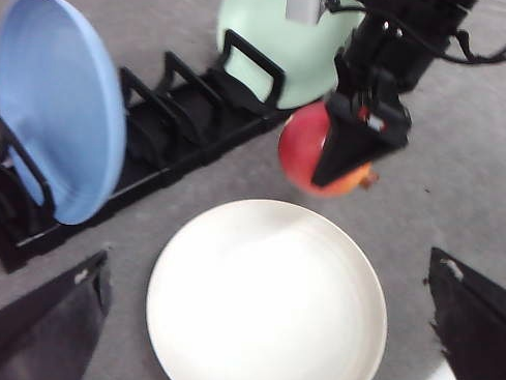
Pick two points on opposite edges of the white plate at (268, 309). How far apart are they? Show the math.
Actual span ≈ 20.6 cm
Opposite edges: (147, 299), (383, 299)
Apparent span = 383 − 147 = 236 px
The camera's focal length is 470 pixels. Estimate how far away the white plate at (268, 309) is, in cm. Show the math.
Depth = focal length × actual span / apparent span = 470 × 20.6 / 236 = 41.0 cm
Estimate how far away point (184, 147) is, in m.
0.513
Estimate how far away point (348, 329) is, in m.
0.414
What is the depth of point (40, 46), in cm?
43.8
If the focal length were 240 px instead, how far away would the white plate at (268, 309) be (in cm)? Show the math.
Depth = focal length × actual span / apparent span = 240 × 20.6 / 236 = 20.9 cm
